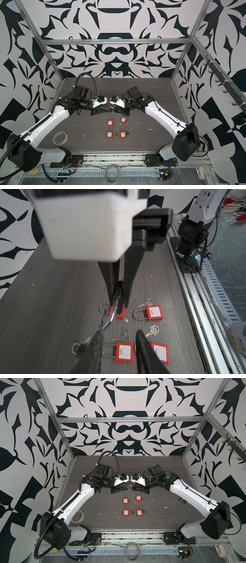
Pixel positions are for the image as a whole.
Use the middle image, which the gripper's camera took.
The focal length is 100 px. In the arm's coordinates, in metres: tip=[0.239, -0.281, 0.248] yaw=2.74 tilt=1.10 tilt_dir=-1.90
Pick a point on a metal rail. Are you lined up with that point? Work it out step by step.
Metal rail: at (191, 291)
Going straight down, the gripper lands at: (129, 350)
Error right in the picture: about 0.228 m
Error up in the picture: about 0.157 m
Picture right, in the arm's axes = (cos(yaw), sin(yaw)) = (cos(2.74), sin(2.74)) = (-0.920, 0.391)
Picture up, in the arm's axes = (-sin(yaw), cos(yaw)) = (-0.391, -0.920)
Move = error right * picture right + error up * picture up = 0.228 * (-0.920, 0.391) + 0.157 * (-0.391, -0.920) = (-0.271, -0.055) m
Target = tip + move = (0.239, -0.281) + (-0.271, -0.055) = (-0.032, -0.336) m
Length of the move = sqrt((-0.271)^2 + (-0.055)^2) = 0.277 m
Lined up (within 0.02 m)? 0.277 >= 0.02, so no
